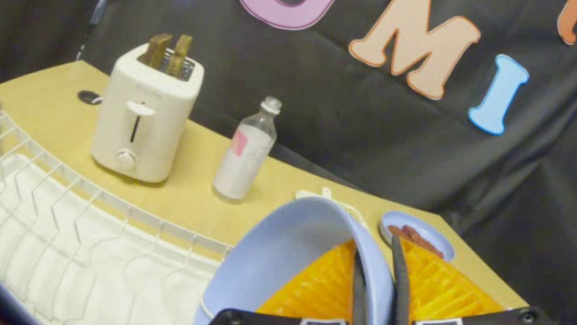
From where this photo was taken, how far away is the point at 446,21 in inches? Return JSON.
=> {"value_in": 28.3}
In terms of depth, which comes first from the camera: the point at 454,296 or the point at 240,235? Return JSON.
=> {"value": "point at 454,296"}
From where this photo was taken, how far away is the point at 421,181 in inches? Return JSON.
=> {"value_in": 35.4}
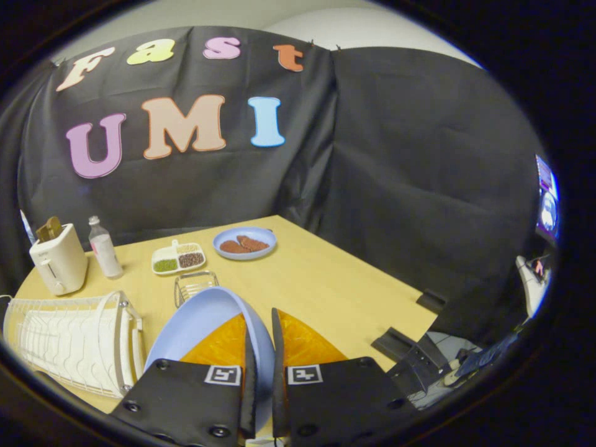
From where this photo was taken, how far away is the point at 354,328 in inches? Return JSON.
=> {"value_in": 13.1}
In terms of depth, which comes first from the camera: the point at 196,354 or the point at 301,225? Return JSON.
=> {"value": "point at 196,354"}
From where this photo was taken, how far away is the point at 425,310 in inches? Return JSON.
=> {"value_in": 14.4}
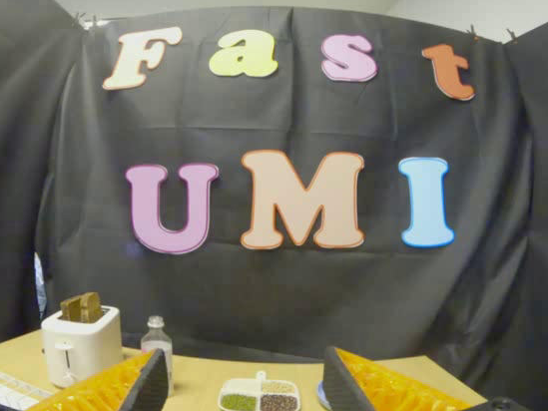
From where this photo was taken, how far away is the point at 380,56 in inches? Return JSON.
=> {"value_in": 42.6}
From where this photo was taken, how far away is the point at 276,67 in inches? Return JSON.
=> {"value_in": 42.0}
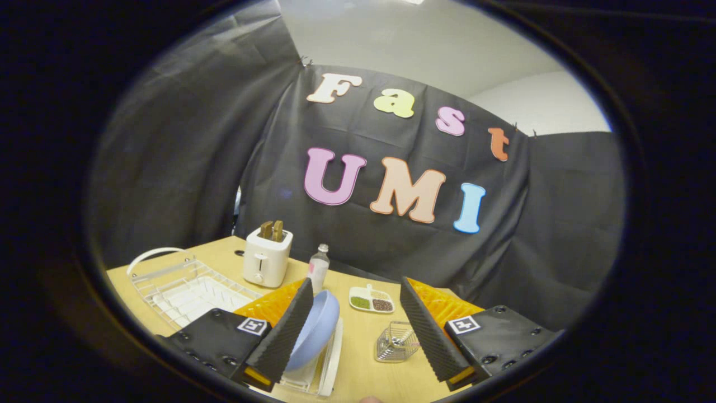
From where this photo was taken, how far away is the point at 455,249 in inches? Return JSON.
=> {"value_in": 34.3}
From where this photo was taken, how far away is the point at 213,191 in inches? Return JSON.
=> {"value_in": 28.8}
